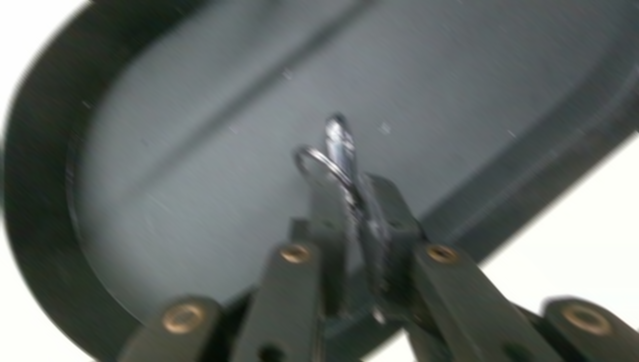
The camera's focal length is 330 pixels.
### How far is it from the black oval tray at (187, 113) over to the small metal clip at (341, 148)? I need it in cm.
6.7

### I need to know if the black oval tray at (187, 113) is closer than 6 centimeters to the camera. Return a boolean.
false

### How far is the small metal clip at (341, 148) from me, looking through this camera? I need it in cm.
13.4

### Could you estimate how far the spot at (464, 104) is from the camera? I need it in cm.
14.6

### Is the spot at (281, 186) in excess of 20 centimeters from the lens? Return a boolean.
false

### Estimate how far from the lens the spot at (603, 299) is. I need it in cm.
14.7

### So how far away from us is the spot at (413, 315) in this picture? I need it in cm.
7.7

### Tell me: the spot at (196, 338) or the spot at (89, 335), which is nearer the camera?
spot at (196, 338)

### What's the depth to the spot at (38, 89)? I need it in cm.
11.3

